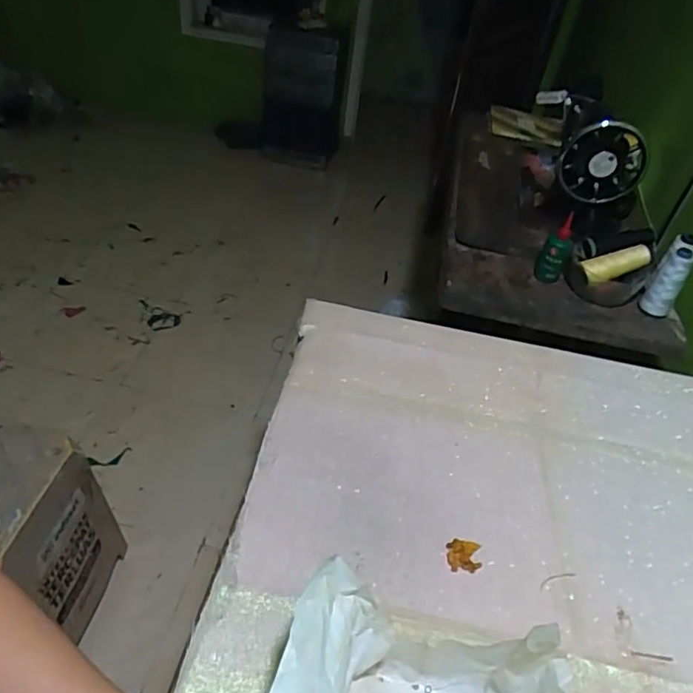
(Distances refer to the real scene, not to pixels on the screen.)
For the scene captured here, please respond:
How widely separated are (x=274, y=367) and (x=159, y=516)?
1.674 ft

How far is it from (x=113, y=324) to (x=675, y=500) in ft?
5.091

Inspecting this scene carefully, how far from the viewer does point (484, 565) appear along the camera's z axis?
0.580m

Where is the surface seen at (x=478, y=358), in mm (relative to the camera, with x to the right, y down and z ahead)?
(182, 16, 804)

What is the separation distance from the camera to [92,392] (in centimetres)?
158.3

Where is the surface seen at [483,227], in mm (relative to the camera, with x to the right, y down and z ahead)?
(244, -212, 1040)

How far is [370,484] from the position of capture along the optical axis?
64.2cm

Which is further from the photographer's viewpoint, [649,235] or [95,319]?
[95,319]

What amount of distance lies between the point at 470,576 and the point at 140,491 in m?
1.032

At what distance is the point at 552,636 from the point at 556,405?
0.367 m

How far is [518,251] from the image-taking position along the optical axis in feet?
3.302

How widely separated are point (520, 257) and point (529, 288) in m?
0.070

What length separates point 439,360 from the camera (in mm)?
799

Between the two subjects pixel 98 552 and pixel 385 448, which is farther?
pixel 98 552

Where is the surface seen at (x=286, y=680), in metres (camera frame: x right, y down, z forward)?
(-0.040, 0.222, 0.395)

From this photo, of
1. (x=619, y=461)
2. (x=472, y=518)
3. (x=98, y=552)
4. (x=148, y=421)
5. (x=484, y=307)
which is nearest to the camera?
(x=472, y=518)

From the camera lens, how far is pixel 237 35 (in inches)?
99.35

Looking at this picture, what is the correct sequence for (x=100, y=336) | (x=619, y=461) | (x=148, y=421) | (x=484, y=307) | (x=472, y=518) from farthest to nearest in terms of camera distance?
(x=100, y=336) → (x=148, y=421) → (x=484, y=307) → (x=619, y=461) → (x=472, y=518)

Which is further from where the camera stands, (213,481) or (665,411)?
(213,481)

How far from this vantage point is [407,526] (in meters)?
0.606

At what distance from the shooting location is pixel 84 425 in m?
1.493

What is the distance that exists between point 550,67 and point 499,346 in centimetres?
158.1

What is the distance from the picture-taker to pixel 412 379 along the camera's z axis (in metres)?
0.770
